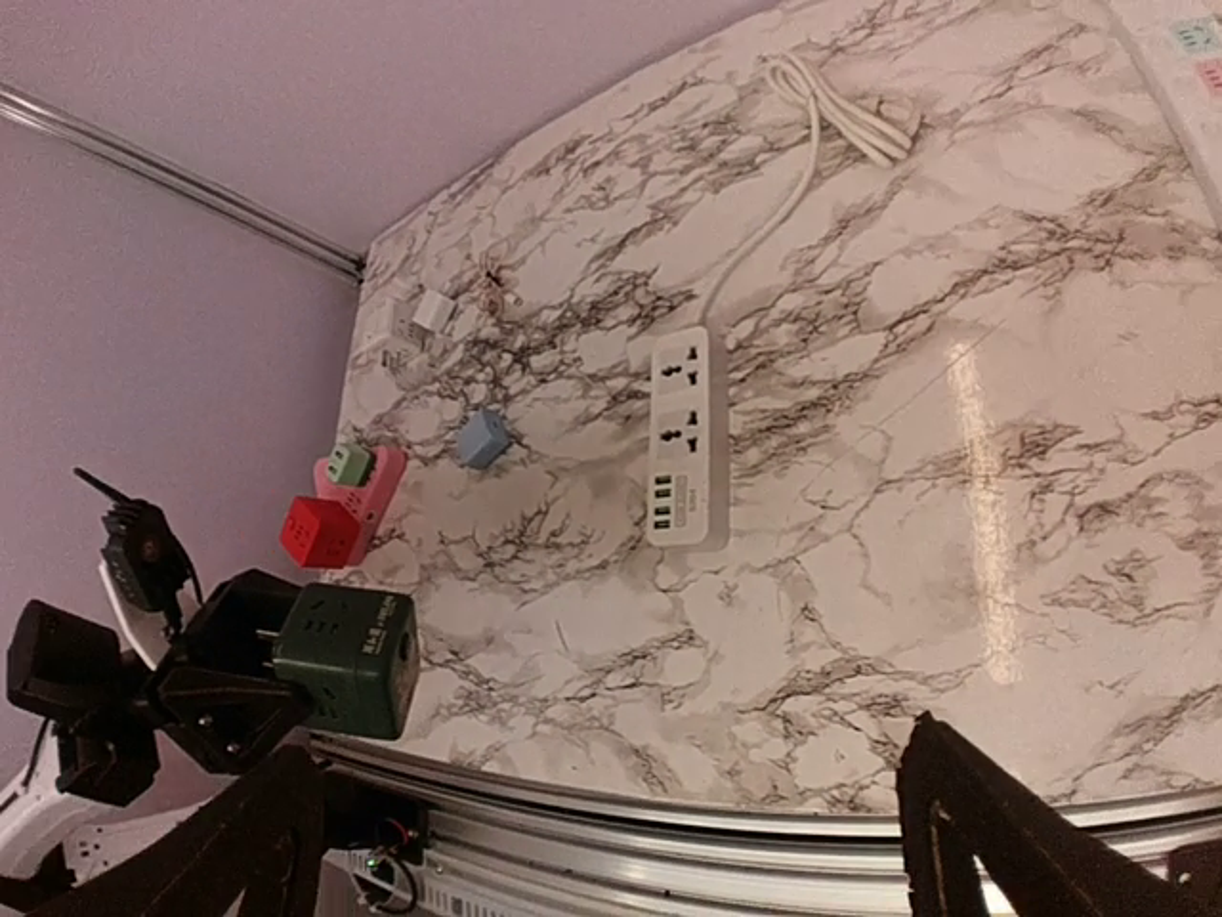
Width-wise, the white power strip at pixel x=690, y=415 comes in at 2.1 inches.
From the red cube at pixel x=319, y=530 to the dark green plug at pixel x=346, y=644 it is 16.4 inches.
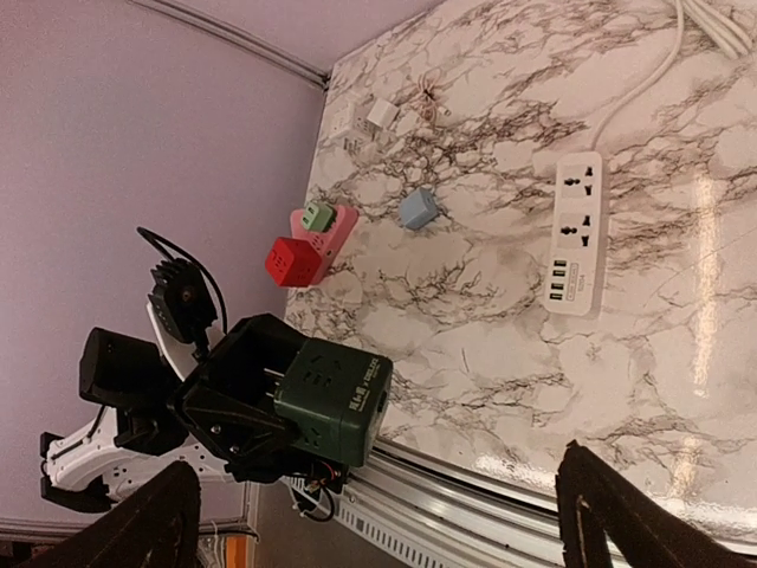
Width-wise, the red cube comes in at 3.0 inches.
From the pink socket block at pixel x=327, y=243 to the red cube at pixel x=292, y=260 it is 2.7 inches.
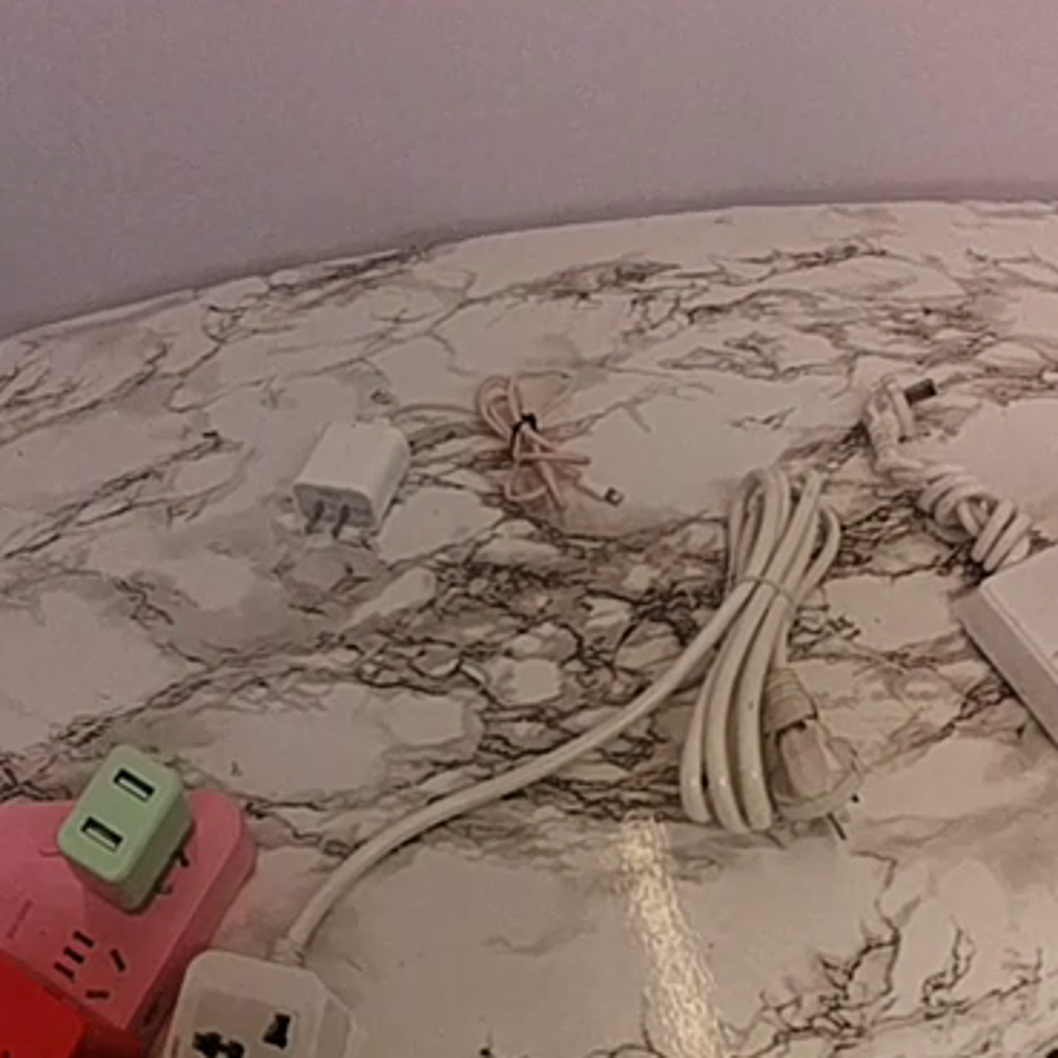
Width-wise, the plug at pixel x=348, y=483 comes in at 1.9 inches.
